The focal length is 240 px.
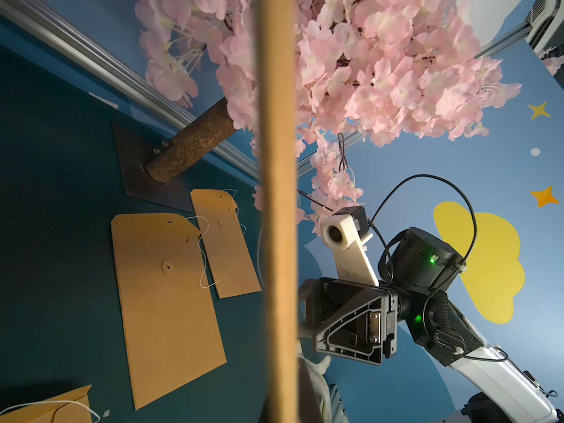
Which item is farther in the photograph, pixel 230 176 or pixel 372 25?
pixel 230 176

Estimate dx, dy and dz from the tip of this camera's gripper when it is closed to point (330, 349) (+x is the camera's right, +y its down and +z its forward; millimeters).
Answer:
(42, 62, 119)

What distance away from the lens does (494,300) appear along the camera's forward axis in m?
0.631

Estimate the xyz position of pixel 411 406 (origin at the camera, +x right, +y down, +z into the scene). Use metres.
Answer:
(0.402, 0.564, 0.677)

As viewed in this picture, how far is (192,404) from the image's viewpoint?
1.061ft

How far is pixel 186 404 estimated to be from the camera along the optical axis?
0.315 metres

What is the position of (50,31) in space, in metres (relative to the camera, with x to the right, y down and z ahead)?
(-0.280, -0.204, 0.315)

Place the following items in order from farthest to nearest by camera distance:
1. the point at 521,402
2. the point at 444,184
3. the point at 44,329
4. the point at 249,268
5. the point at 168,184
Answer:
the point at 444,184 → the point at 249,268 → the point at 168,184 → the point at 521,402 → the point at 44,329

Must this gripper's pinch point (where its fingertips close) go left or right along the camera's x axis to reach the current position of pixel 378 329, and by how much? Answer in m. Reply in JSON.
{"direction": "right", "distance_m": 0.084}

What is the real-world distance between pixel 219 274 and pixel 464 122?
0.486 meters

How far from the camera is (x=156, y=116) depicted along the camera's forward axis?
49.5 cm

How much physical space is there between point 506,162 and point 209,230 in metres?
0.839

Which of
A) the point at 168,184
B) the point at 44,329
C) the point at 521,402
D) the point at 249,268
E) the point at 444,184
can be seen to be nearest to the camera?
the point at 44,329

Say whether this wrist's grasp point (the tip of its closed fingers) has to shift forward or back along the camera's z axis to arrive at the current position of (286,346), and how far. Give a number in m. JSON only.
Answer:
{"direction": "back", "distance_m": 0.030}

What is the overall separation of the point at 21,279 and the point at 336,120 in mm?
392

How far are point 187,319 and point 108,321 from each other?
0.380ft

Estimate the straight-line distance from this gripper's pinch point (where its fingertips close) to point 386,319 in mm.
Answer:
159

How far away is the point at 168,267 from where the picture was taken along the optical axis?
1.288 ft

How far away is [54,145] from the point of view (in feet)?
1.074

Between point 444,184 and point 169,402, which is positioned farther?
point 444,184

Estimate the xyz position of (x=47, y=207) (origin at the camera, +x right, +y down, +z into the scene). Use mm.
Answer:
(-274, -4, 287)

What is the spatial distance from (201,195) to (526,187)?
2.864ft

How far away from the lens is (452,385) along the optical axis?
647 mm

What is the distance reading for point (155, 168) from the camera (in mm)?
438

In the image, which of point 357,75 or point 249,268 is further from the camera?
point 249,268

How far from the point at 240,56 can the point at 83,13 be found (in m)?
0.299

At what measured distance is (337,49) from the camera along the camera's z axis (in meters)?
0.281
